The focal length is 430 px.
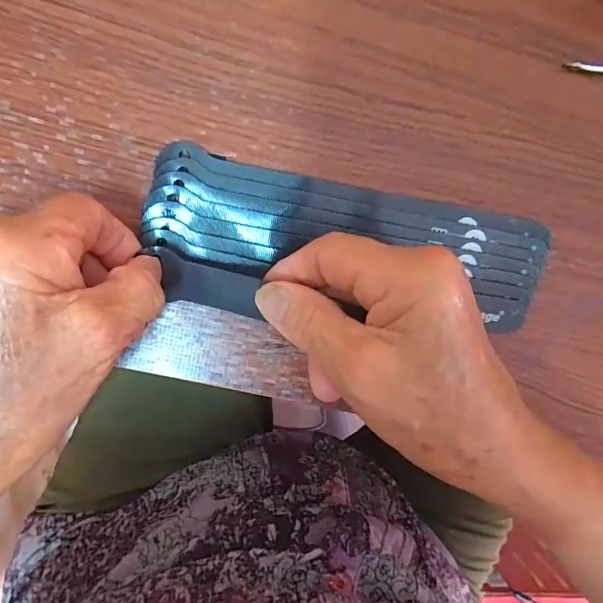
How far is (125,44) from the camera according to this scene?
0.641 ft

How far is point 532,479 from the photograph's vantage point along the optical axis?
0.152m

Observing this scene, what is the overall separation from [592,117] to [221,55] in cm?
19.3

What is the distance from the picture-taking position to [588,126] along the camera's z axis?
0.228m

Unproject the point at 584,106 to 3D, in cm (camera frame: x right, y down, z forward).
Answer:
(14.8, -10.2, 22.7)

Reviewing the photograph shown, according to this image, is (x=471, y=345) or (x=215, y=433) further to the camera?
(x=215, y=433)

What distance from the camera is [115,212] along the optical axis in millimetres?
202

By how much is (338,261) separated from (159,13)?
14.3 centimetres

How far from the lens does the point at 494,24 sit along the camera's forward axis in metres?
0.214

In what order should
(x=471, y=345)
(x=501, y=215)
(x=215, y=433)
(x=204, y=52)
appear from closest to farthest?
1. (x=471, y=345)
2. (x=204, y=52)
3. (x=501, y=215)
4. (x=215, y=433)

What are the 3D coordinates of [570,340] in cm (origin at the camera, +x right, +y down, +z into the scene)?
(14.9, 2.2, 24.0)

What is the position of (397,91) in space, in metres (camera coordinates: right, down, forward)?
(0.046, -0.102, 0.210)

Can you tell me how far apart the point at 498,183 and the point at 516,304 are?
0.064 meters

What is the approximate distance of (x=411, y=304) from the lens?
14.2 centimetres

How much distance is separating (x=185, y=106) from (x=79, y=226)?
0.085 meters

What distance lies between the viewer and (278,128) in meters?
0.209

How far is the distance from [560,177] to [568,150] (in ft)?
0.048

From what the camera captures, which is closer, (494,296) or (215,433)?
(494,296)

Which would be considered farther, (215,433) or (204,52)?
(215,433)

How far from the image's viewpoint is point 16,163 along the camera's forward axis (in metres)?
0.200

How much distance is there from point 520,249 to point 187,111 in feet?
0.592

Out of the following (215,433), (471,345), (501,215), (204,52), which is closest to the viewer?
(471,345)

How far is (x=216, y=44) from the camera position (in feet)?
0.660
